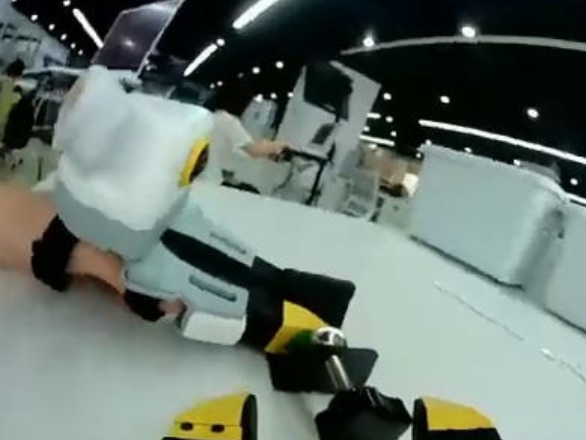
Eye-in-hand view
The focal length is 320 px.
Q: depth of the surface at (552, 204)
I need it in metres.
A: 0.559 metres
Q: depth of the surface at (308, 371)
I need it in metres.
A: 0.147 metres
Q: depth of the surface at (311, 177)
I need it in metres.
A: 2.416 metres
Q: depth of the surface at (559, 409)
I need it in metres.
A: 0.164 metres
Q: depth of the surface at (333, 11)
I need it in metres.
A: 3.486 metres
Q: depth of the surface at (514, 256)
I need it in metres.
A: 0.602 metres
